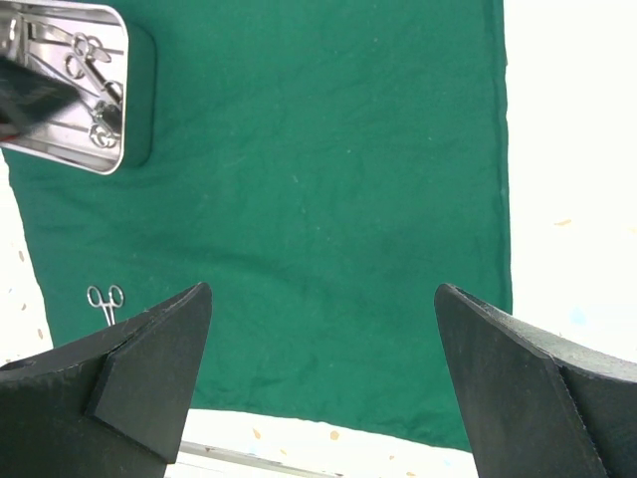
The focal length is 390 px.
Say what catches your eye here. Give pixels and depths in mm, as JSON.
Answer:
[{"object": "loose forceps", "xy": [107, 305], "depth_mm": 507}, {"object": "tray", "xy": [109, 159], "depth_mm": 451}]

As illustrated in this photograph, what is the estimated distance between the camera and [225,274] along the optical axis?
1.405ft

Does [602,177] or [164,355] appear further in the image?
[602,177]

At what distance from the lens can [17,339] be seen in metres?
0.60

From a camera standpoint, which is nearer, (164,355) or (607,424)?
(607,424)

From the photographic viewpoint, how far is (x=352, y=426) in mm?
409

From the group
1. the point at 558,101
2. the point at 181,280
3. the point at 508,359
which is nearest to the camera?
the point at 508,359

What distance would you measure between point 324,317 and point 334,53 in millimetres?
247

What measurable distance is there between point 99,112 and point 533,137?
453 millimetres

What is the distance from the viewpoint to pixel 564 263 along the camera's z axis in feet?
1.03

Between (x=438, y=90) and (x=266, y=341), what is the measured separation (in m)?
0.30

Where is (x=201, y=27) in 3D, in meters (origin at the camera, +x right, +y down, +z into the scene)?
(-0.123, -0.214, 0.381)

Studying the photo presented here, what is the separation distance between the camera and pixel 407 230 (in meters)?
0.35

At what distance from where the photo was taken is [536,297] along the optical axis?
32.5cm

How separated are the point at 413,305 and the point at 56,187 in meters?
0.47

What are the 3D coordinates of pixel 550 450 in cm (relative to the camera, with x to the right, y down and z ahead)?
(4.3, 3.9, 7.4)

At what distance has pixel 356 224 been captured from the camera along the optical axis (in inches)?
14.39

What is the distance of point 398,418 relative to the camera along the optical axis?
388mm
